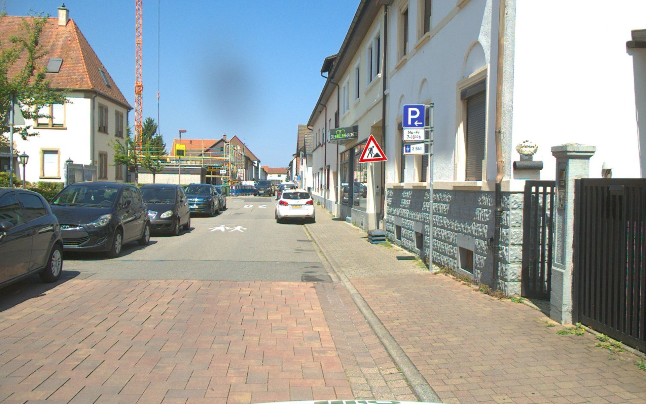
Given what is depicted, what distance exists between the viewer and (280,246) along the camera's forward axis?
596 inches

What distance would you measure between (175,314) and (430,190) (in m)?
5.92

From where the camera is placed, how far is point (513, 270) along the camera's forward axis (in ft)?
24.4

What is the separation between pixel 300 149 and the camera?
72.8m

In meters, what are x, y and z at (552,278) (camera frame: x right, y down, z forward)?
(2.99, 1.02, 7.25)

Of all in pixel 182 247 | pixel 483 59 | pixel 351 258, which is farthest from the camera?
pixel 182 247

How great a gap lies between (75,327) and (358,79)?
1885cm

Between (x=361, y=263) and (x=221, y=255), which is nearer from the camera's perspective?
(x=361, y=263)

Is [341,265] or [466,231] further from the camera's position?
[341,265]

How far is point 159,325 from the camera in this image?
20.5 ft

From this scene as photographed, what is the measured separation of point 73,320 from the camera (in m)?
6.38

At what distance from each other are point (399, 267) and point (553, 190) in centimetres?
413

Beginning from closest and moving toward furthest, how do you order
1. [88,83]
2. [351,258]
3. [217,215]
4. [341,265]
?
[341,265] < [351,258] < [217,215] < [88,83]

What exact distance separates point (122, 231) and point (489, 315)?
28.9 feet

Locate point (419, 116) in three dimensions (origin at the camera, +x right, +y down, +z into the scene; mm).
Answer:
(1728, -1473, 10284)

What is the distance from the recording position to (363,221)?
20287 millimetres

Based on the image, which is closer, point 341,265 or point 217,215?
point 341,265

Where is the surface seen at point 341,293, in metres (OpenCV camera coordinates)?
(0.21, 1.45, 8.72)

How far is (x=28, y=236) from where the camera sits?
25.3 feet

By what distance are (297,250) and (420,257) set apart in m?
3.78

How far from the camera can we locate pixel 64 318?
21.0ft

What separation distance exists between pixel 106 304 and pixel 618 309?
6.27m

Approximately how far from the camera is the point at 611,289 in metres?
5.46
